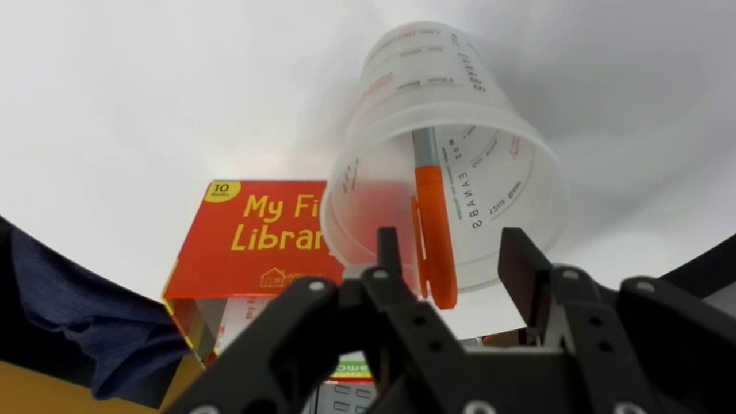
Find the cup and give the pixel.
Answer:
column 431, row 106
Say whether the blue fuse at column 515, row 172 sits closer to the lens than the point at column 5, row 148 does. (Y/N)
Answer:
I can't spot any blue fuse.
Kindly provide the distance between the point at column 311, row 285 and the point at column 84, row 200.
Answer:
Roughly 273 mm.
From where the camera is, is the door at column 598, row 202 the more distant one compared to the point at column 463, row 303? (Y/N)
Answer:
This image doesn't seem to have a door in it.
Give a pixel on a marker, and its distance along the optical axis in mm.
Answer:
column 434, row 224, 184 mm
